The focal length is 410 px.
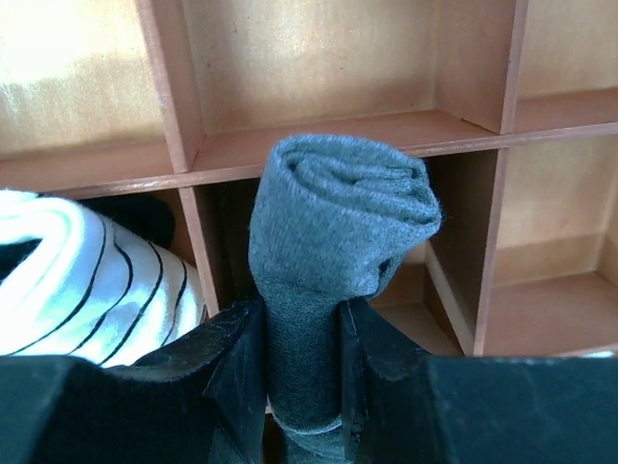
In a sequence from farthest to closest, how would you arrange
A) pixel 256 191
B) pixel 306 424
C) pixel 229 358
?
pixel 256 191 > pixel 306 424 > pixel 229 358

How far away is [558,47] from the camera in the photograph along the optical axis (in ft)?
0.455

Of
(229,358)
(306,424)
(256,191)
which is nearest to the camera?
(229,358)

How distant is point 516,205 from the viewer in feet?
0.544

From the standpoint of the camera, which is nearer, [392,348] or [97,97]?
[392,348]

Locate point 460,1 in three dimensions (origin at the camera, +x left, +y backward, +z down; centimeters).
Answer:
(-4.5, -11.9, -6.8)

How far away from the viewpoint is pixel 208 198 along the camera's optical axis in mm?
126

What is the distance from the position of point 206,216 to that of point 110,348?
44 mm

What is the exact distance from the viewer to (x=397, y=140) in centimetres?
11.3

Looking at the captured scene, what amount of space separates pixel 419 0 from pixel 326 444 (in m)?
0.143

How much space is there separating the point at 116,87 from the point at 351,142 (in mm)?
82

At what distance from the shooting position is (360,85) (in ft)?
0.454

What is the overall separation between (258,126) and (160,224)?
0.160 feet

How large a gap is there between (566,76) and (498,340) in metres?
0.100

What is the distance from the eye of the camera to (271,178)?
0.100 meters

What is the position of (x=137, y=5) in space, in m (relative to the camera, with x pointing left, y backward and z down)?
(0.035, -0.085, -0.047)

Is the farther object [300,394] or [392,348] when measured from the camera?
[300,394]

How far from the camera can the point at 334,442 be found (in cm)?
12.8

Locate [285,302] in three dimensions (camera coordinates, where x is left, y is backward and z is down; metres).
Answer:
(0.006, -0.110, 0.019)

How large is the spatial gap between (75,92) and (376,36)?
0.320ft

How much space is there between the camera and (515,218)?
0.168 metres

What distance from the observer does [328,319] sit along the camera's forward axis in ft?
0.366

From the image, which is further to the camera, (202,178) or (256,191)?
(256,191)
